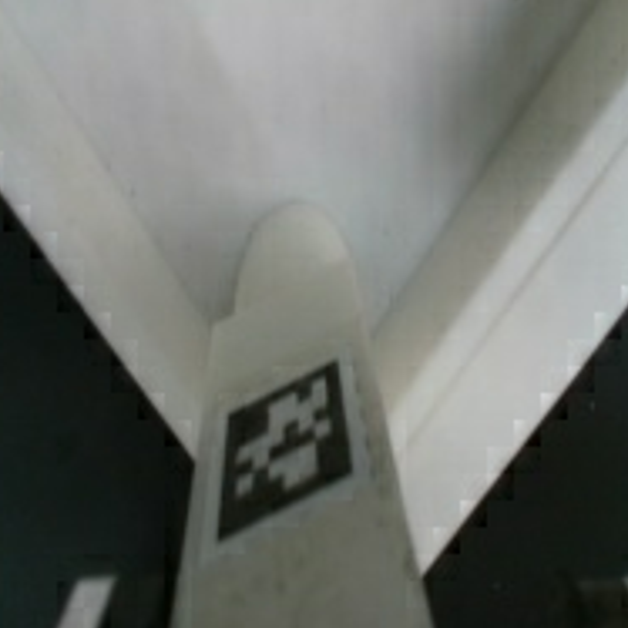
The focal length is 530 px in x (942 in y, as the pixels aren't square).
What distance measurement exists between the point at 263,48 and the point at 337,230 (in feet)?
0.104

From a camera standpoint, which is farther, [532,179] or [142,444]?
[142,444]

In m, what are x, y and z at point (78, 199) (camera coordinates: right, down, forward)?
(-0.050, -0.014, 0.116)

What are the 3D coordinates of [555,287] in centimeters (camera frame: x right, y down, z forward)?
(5.6, -0.3, 12.1)

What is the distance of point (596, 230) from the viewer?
11.9cm

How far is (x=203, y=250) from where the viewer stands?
5.48 inches

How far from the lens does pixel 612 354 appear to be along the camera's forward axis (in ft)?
0.529

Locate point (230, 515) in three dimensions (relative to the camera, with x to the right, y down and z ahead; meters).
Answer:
(-0.012, 0.017, 0.078)

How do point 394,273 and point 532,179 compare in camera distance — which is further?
point 394,273

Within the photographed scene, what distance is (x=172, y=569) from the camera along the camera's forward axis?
164 mm

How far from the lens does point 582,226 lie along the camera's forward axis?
0.388 feet

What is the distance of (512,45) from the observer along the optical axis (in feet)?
0.438

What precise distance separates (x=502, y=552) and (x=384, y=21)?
10.7 cm

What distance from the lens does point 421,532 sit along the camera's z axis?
135mm

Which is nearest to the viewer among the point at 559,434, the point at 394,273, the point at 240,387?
the point at 240,387

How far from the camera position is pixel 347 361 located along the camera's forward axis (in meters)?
0.092

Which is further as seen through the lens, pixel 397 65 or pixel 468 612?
pixel 468 612

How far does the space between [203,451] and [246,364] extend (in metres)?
0.016

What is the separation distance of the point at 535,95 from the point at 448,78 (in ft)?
0.076

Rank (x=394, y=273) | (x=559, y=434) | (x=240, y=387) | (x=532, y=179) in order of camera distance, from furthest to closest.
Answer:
1. (x=559, y=434)
2. (x=394, y=273)
3. (x=532, y=179)
4. (x=240, y=387)

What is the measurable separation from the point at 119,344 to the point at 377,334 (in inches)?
2.65

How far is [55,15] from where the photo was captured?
0.123 metres

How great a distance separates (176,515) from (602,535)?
14.1 cm
